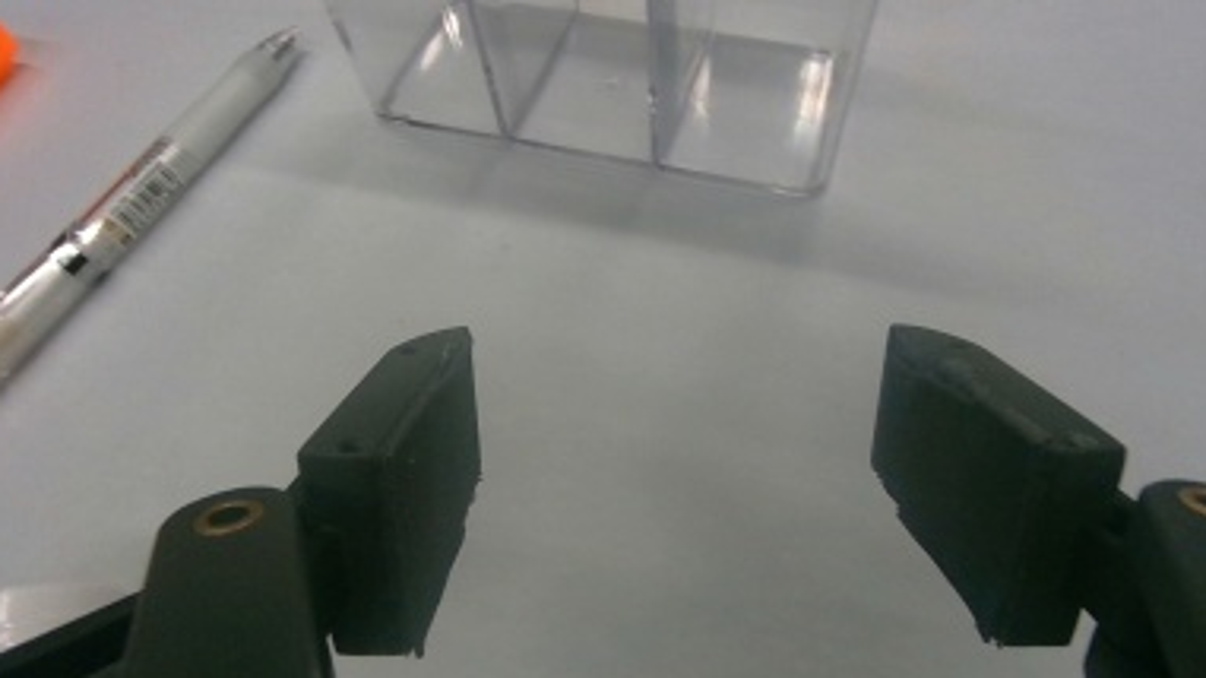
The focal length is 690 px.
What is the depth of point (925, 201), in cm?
17.0
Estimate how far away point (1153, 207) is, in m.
0.166
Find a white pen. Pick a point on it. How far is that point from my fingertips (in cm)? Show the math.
Where the fingertips would meet: pixel (682, 433), depth ≈ 11.2 cm
White pen: pixel (30, 308), depth ≈ 16.1 cm
Forward = object depth − fingertip depth = 16.1 − 11.2 = 4.9 cm
Right of the fingertips ≈ -15.0 cm
Down from the fingertips ≈ -2.6 cm
Total distance = √(forward² + right² + down²) = √(4.9² + (-15.0)² + (-2.6)²) = 16.0 cm
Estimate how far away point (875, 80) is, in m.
0.192
